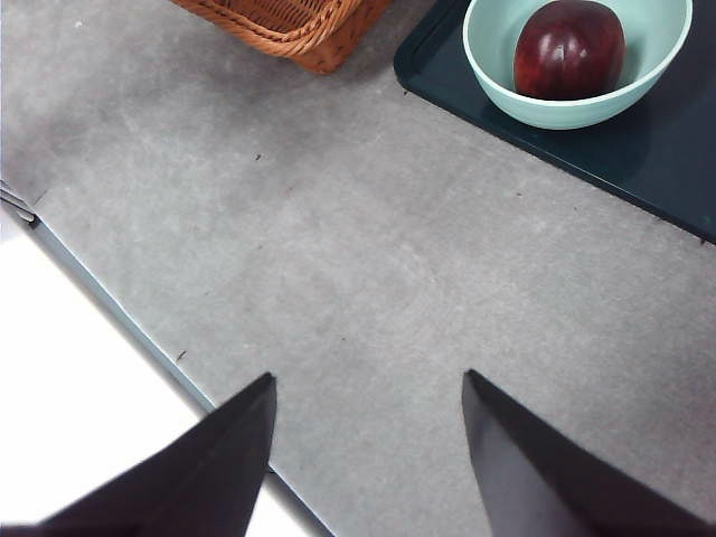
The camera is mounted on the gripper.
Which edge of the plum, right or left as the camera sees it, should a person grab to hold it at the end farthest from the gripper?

Right

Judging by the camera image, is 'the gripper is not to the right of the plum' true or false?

True

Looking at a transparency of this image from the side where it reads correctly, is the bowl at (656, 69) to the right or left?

Right

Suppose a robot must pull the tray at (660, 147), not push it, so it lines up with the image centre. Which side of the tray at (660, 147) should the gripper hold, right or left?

Left

